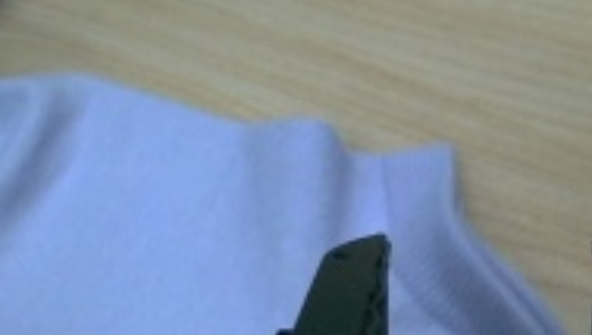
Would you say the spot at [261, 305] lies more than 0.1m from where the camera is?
yes

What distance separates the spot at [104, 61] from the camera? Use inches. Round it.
approximately 8in

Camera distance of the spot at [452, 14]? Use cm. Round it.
approximately 19cm

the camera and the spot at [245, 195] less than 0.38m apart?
yes

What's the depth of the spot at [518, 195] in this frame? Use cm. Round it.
approximately 15cm

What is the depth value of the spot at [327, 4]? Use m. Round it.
approximately 0.20m

